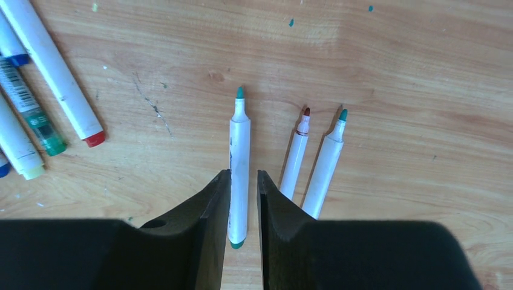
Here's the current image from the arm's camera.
> How far is it from the fingertips to the white barrel at pixel <16, 145>? Tell me briefly.
The gap between the jaw tips and the white barrel at pixel <16, 145> is about 13.5cm.
